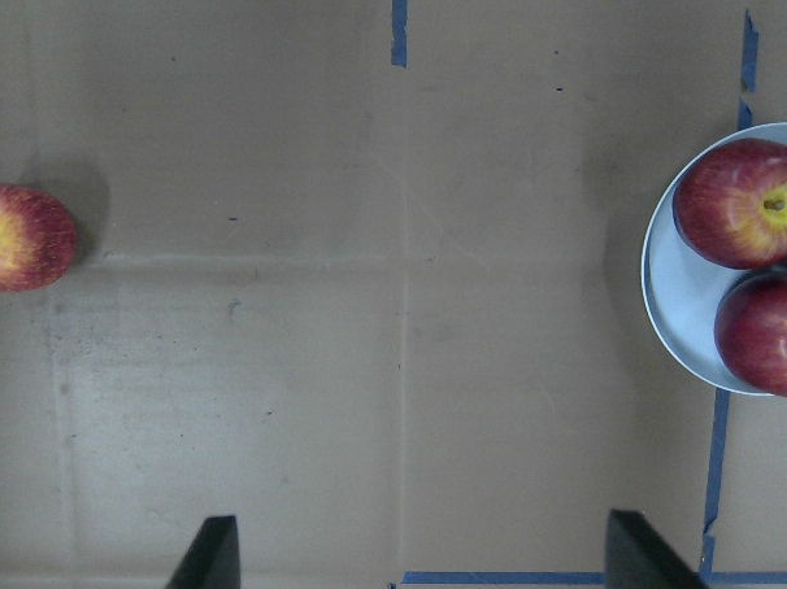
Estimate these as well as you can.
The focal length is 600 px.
Say the plate at <685, 287> is blown leftward. Does it drift toward the edge or the middle of the image?
The middle.
To come at the apple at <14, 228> from its side facing away from the gripper, should you approach it from its right or left, in the camera's view?
Left.
Would the NumPy slice img[:, img.shape[1] // 2:] include the apple?
No.
